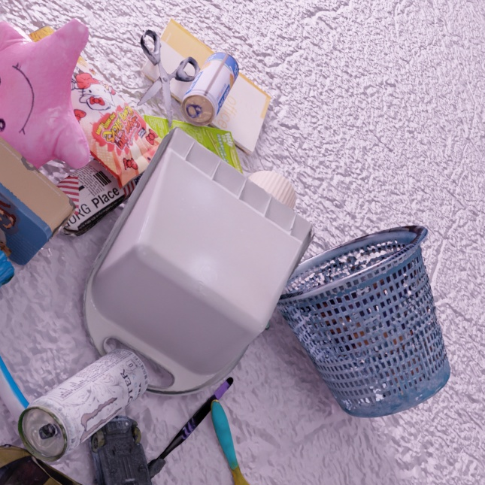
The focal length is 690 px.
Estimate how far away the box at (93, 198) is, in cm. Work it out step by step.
Opposite edges: (67, 234), (138, 176)
True size across the view ≈ 11.1 cm
Size in the image = sqrt((138 - 67)^2 + (234 - 176)^2) = 92 px
Depth = focal length * true size / size in the image = 690 * 11.1 / 92 = 83.2 cm
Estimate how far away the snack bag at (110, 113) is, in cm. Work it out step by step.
Opposite edges: (72, 83), (147, 165)
True size across the view ≈ 13.6 cm
Size in the image = sqrt((147 - 72)^2 + (165 - 83)^2) = 111 px
Depth = focal length * true size / size in the image = 690 * 13.6 / 111 = 84.5 cm
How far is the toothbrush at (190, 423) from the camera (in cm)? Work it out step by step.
Opposite edges: (233, 380), (149, 472)
True size across the view ≈ 14.2 cm
Size in the image = sqrt((233 - 149)^2 + (472 - 380)^2) = 125 px
Depth = focal length * true size / size in the image = 690 * 14.2 / 125 = 78.4 cm
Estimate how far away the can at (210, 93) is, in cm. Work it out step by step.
Opposite edges: (229, 54), (189, 122)
True size across the view ≈ 11.3 cm
Size in the image = sqrt((229 - 189)^2 + (122 - 54)^2) = 79 px
Depth = focal length * true size / size in the image = 690 * 11.3 / 79 = 98.7 cm
